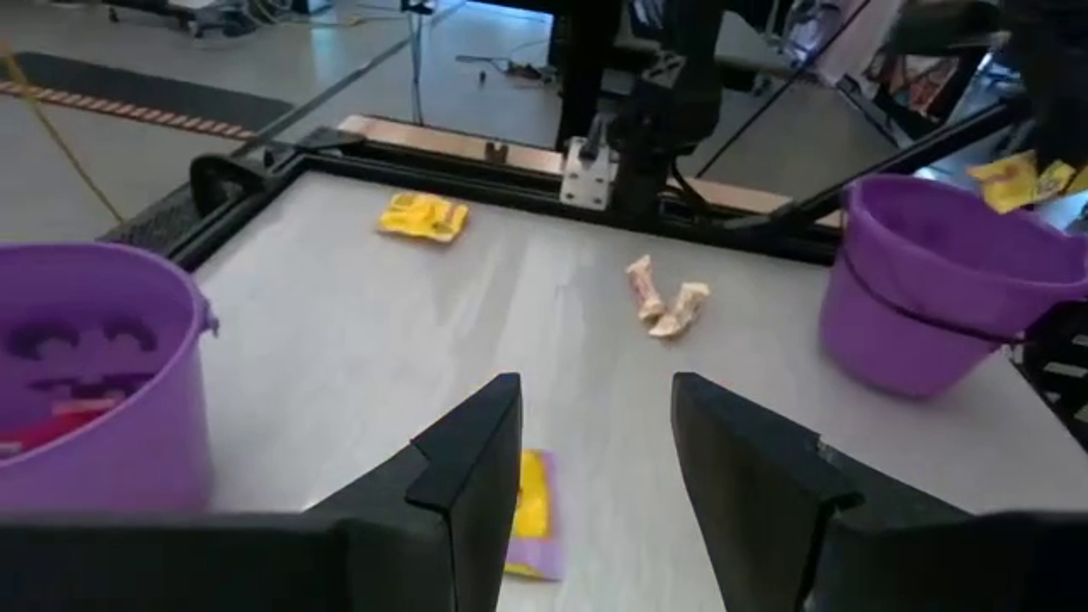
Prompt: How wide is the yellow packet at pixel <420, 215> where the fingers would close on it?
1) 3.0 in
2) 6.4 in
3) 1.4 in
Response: 1) 3.0 in

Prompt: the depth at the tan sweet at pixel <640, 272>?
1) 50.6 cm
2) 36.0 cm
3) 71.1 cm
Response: 1) 50.6 cm

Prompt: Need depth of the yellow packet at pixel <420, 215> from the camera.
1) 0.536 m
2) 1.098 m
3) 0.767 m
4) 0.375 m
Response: 1) 0.536 m

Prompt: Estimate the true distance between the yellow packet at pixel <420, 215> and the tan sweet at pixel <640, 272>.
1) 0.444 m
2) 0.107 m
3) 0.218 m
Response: 3) 0.218 m

